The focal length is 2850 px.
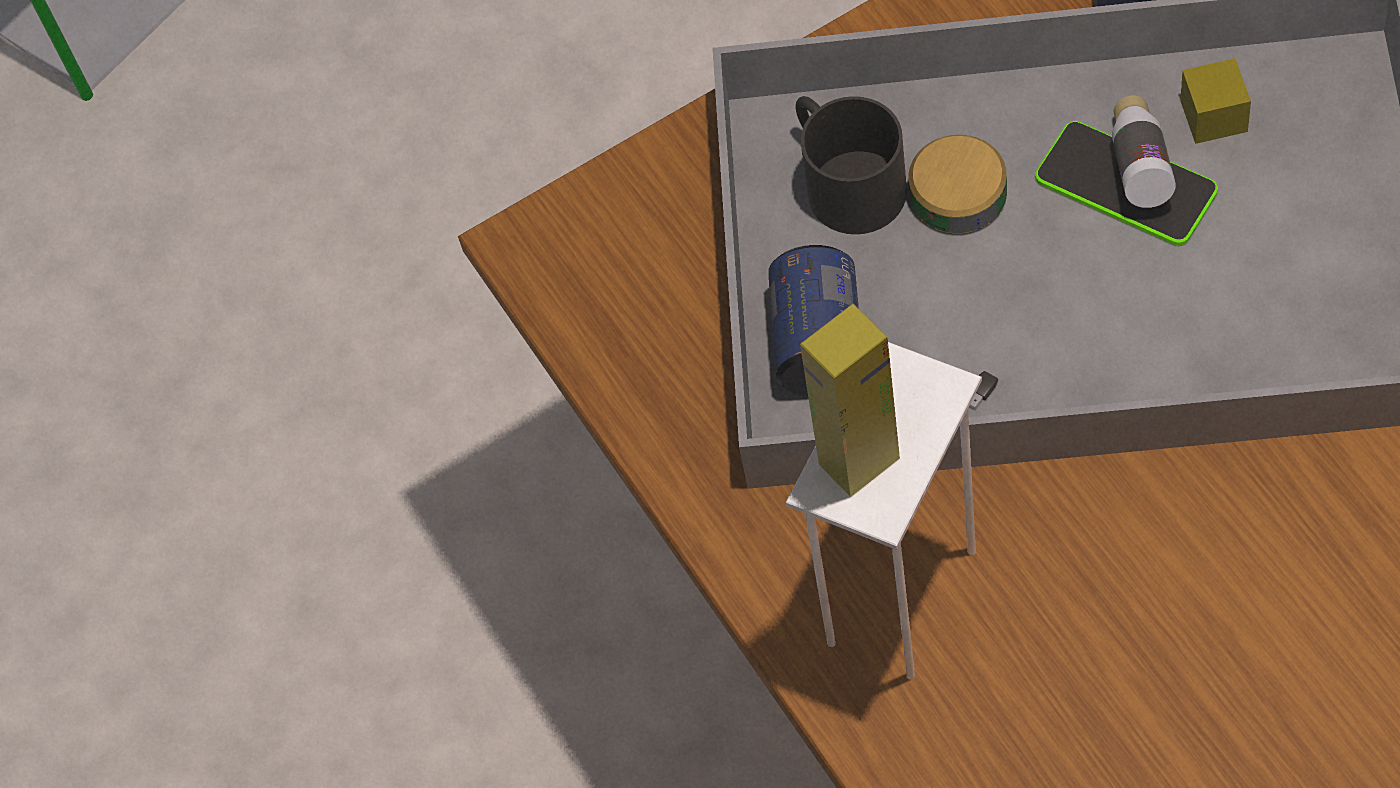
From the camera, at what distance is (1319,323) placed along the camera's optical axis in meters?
2.398

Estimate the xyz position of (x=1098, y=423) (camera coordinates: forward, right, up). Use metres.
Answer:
(2.316, 0.324, -0.024)

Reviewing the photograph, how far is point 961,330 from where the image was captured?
2.432m

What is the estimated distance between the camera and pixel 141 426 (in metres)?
3.232

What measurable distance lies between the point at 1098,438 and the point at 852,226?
0.987 feet

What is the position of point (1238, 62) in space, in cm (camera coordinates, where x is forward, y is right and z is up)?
(253.3, 47.9, 29.5)

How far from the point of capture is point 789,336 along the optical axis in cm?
237.0

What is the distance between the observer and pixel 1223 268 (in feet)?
7.984

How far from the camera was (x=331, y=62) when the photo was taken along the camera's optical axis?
3.450m

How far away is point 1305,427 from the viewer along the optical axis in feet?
7.681

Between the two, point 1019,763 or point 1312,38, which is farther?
point 1312,38

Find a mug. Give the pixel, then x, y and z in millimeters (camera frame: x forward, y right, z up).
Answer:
(852,163), at (2521, 135, 204)

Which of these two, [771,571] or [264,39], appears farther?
[264,39]

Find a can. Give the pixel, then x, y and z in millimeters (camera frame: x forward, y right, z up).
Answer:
(806, 303), at (2376, 89, 75)

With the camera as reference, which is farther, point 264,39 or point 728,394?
point 264,39

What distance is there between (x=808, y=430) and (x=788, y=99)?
33.9 cm

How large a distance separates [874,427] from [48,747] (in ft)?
4.521

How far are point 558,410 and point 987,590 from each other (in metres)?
0.962

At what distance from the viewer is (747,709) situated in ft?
9.795
